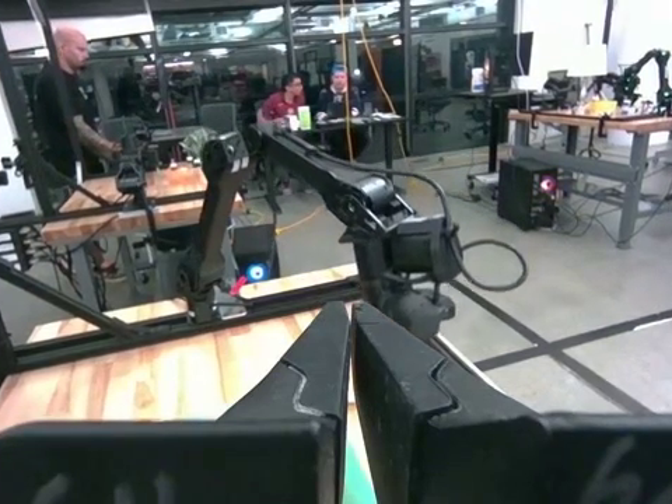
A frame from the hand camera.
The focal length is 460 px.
### Compare the depth of the point at (206, 24) and the point at (584, 140); which is closer to the camera?
The point at (584, 140)

### At what distance from the camera does the point at (620, 88) appear in meters?
~3.22 m

### How much distance separates the camera from the point at (296, 58) in meters?
~4.66 m

### Depth reading at the point at (671, 164) in meters?
~3.34 m

### Where along the depth axis is the point at (284, 443), counting from the camera in meters?
~0.03 m

### How far into the scene is the point at (231, 42), counting from the camera in meters?
~4.51 m

